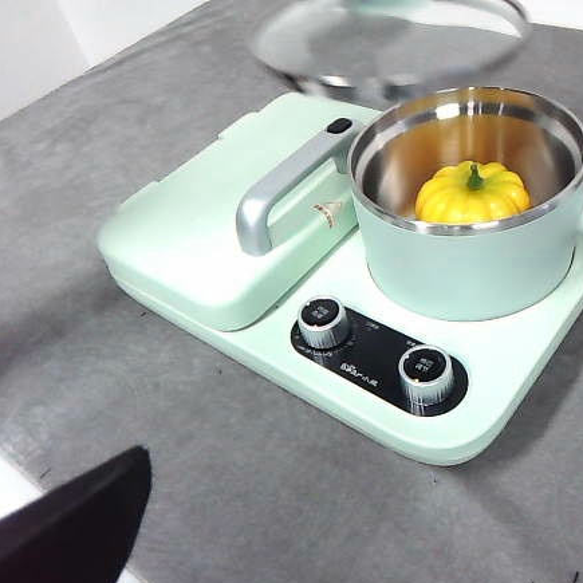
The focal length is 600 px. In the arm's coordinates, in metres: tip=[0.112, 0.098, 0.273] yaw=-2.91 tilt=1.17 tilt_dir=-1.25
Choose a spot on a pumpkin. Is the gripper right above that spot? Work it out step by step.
Pumpkin: at (472, 192)
Where the gripper would land: below the picture
Error right in the picture ≈ 0.044 m
Error up in the picture ≈ 0.300 m
Picture right, in the arm's axes = (cos(yaw), sin(yaw)) = (cos(-2.91), sin(-2.91)) = (-0.973, -0.230)
Picture up, in the arm's axes = (-sin(yaw), cos(yaw)) = (0.230, -0.973)
Move = error right × picture right + error up × picture up = 0.044 × (-0.973, -0.230) + 0.300 × (0.230, -0.973) = (0.026, -0.302) m
New position = tip + move = (0.112, 0.098) + (0.026, -0.302) = (0.138, -0.204) m
Distance to move = √(0.026² + (-0.302)²) = 0.303 m
Lined up (within 0.02 m)? 0.303 ≥ 0.02, so no
